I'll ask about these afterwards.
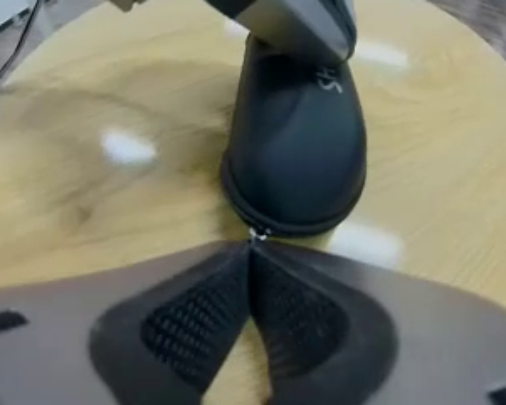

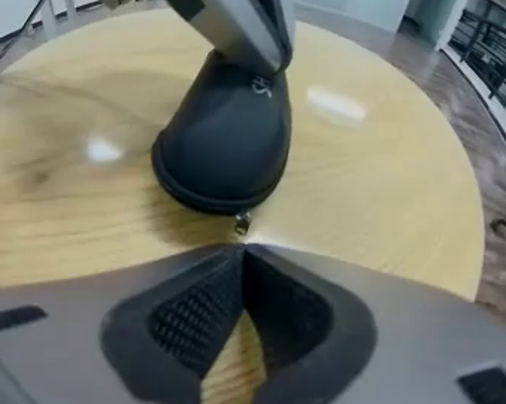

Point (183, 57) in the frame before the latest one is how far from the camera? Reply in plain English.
The depth of point (183, 57) in the frame before the latest one is 0.207 m.
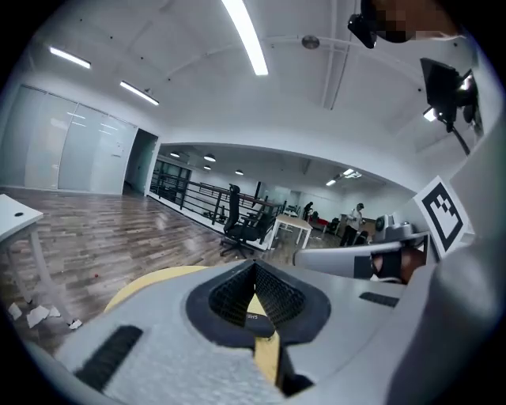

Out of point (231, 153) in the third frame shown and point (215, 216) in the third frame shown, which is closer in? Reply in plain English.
The nearer to the camera, of point (231, 153) in the third frame shown and point (215, 216) in the third frame shown, is point (215, 216) in the third frame shown.
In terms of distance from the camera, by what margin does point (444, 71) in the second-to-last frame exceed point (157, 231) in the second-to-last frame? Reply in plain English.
Subtracting the depth of point (157, 231) in the second-to-last frame from that of point (444, 71) in the second-to-last frame gives 2.151 m.
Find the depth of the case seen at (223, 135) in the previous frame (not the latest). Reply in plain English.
Judging by eye, the case seen at (223, 135) in the previous frame (not the latest) is 0.105 m from the camera.
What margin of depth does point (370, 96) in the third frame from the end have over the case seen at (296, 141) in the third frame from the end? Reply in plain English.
With the case seen at (296, 141) in the third frame from the end set to zero depth, point (370, 96) in the third frame from the end sits at 0.072 m.
